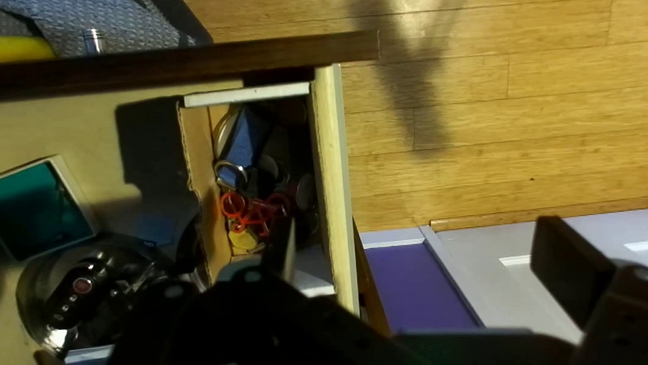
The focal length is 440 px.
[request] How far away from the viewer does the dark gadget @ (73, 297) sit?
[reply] 0.38 m
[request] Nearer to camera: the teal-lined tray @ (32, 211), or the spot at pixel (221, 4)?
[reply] The teal-lined tray @ (32, 211)
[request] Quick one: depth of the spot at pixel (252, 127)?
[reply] 0.34 m
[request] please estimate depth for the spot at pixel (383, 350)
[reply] 0.08 m
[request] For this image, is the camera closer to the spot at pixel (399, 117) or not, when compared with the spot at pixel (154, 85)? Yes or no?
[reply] No
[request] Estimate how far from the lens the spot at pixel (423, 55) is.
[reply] 1.34 m
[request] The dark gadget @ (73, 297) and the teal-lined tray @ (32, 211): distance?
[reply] 0.08 m
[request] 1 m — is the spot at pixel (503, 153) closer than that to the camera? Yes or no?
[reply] No
